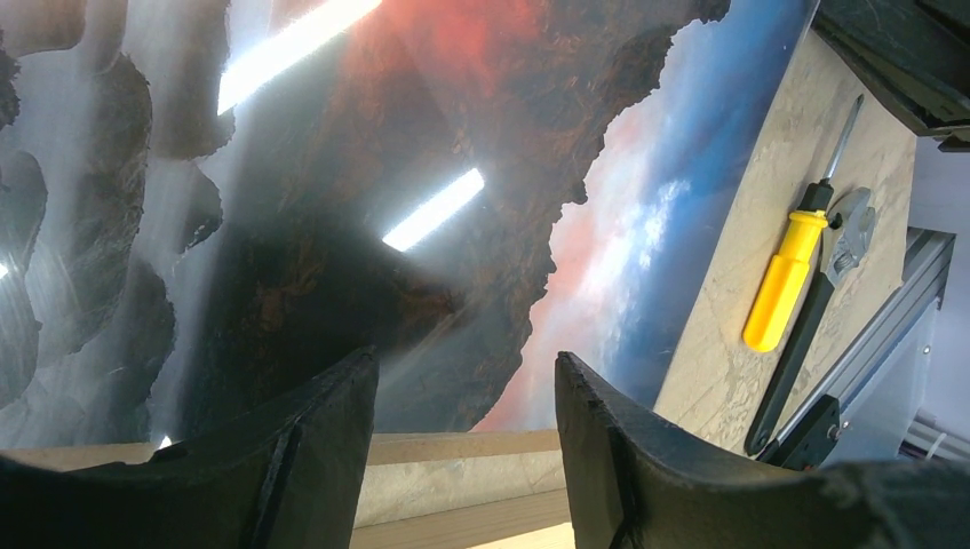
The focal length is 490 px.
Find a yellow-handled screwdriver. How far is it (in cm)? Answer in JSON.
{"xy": [789, 265], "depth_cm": 27.1}
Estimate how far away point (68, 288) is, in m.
0.105
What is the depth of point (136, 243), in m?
0.110
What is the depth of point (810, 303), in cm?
32.0
